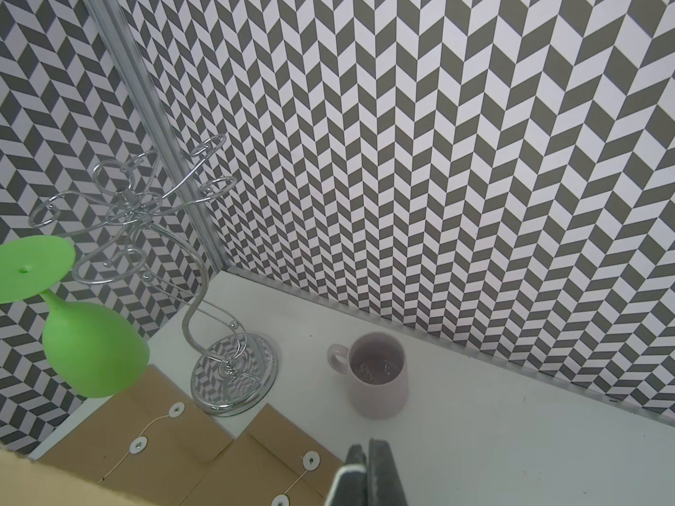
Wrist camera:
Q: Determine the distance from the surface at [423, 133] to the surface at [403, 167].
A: The vector from the surface at [423, 133] to the surface at [403, 167] has a length of 51 mm.
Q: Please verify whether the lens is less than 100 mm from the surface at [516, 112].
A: No
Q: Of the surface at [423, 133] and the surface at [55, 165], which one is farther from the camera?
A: Looking at the surface at [55, 165] and the surface at [423, 133], the one further back is the surface at [55, 165].
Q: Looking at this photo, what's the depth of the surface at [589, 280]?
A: In camera coordinates, the surface at [589, 280] has a depth of 387 mm.
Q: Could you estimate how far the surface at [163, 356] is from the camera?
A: Along the camera's viewing axis, the surface at [163, 356] is 608 mm out.
